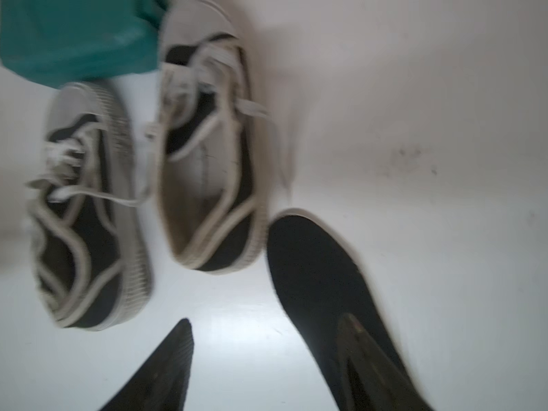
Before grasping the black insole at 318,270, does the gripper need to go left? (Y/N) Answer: N
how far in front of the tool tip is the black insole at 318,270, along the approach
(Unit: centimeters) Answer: approx. 10.7 cm
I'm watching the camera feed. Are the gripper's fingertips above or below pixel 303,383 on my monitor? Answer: above
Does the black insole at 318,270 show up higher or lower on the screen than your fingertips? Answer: higher
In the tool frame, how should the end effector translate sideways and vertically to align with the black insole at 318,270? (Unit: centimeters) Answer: right 5.5 cm and down 6.4 cm
